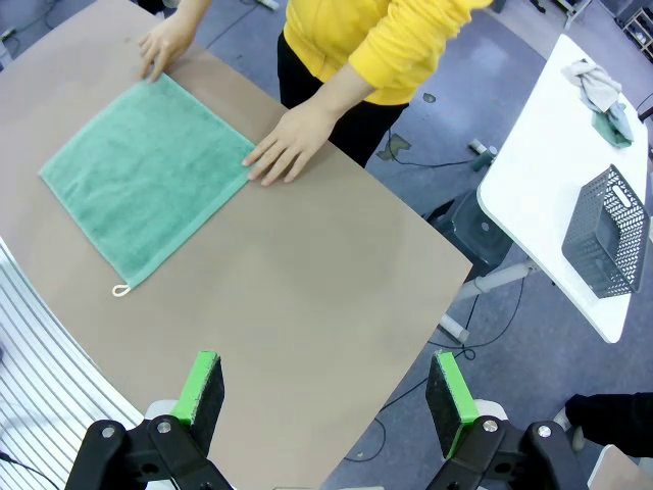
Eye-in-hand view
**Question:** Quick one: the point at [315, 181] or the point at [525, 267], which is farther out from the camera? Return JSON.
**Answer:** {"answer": "point at [525, 267]"}

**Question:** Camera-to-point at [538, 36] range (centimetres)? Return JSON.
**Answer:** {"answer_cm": 252.5}

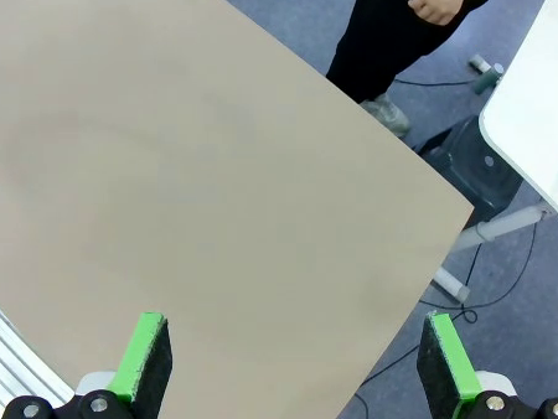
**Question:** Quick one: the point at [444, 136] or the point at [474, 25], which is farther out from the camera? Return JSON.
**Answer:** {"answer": "point at [474, 25]"}

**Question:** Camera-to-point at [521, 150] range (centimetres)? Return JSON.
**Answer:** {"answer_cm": 75.8}

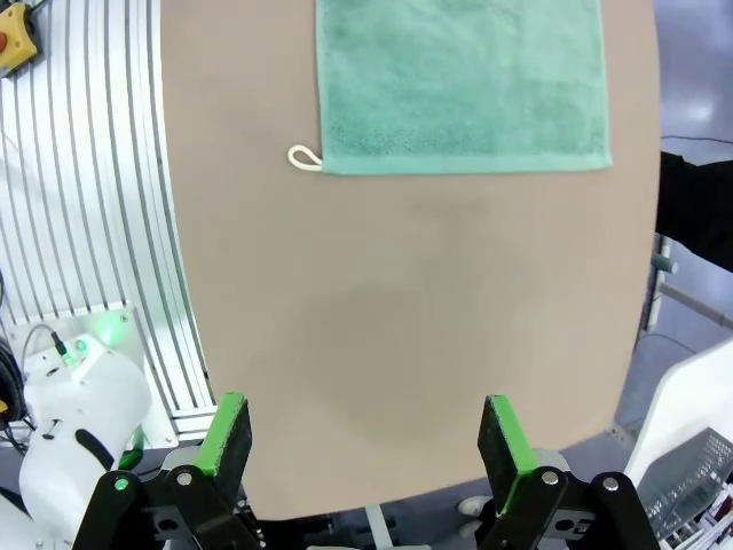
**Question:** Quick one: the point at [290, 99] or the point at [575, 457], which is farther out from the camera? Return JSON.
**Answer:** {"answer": "point at [575, 457]"}

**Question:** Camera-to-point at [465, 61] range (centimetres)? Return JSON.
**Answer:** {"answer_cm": 36.0}

